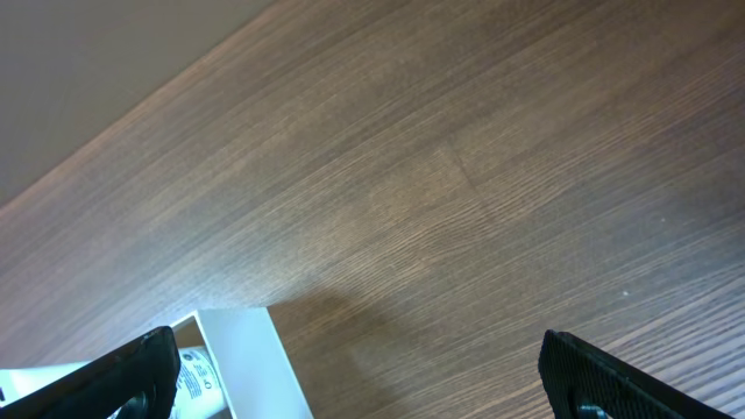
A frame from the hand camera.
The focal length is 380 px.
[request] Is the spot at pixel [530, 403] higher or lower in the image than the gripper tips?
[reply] lower
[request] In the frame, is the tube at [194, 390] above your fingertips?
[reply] no
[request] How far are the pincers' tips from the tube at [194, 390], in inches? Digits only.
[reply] 8.6
